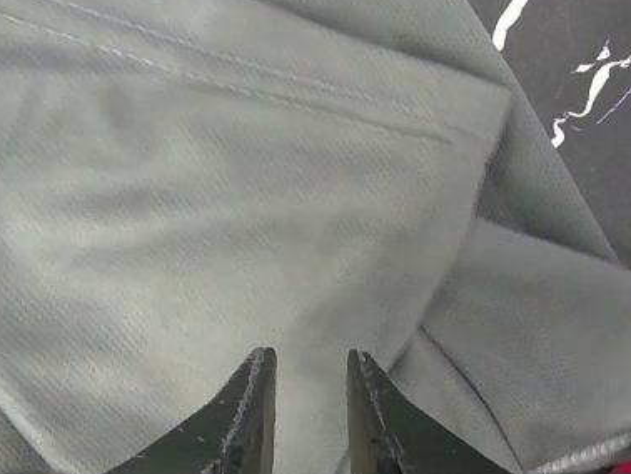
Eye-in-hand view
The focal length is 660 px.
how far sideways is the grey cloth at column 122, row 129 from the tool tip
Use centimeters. The side-to-side move that centers the gripper on the grey cloth at column 122, row 129 is 4.1 centimetres left.
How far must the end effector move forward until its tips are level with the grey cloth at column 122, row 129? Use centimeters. The approach-axis offset between the TCP and the grey cloth at column 122, row 129 is 3.7 centimetres.
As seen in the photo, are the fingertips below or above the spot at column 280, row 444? In the photo, the fingertips are above the spot at column 280, row 444.
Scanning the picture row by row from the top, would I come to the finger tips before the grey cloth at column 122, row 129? No.
